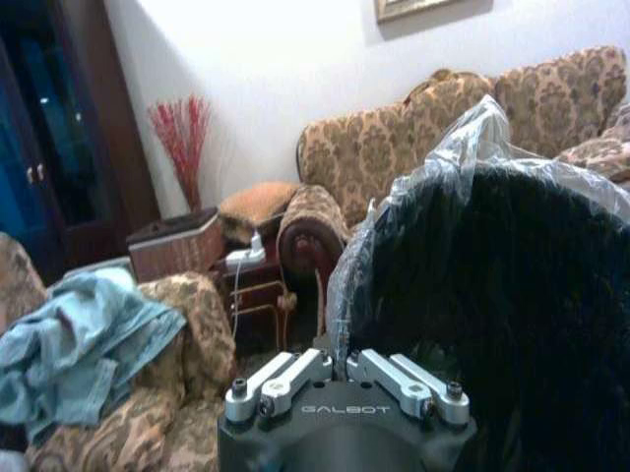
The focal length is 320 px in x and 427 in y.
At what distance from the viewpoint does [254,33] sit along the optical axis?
7.167 ft

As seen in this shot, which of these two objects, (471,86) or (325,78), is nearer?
(471,86)

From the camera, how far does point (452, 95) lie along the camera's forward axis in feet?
6.566

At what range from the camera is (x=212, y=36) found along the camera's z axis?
7.174 ft

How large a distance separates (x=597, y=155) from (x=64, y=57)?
2952 mm

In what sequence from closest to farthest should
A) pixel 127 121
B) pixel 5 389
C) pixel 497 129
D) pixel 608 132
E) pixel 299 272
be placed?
1. pixel 497 129
2. pixel 5 389
3. pixel 299 272
4. pixel 608 132
5. pixel 127 121

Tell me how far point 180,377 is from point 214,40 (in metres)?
1.834

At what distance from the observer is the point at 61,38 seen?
70.60 inches

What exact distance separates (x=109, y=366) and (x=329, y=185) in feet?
4.715

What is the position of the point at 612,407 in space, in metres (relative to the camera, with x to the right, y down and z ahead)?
(0.209, 0.090, 0.225)

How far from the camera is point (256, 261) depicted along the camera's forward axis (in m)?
1.662

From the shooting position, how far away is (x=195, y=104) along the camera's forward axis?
2.229 metres

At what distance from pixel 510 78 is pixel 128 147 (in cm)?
251.8

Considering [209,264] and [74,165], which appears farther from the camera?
[74,165]

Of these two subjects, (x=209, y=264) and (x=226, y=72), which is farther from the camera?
(x=226, y=72)

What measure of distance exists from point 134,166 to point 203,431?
180.9 cm

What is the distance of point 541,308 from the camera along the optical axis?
251 mm

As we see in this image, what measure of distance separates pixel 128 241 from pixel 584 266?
187.4cm

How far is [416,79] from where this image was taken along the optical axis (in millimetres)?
2246

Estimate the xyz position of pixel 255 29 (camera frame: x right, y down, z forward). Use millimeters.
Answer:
(-434, -1080, 2179)

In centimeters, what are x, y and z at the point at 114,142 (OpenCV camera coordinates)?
(-131.3, -46.8, 204.0)

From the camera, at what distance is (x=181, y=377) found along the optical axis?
0.987 metres

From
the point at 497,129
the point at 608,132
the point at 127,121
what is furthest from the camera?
the point at 127,121
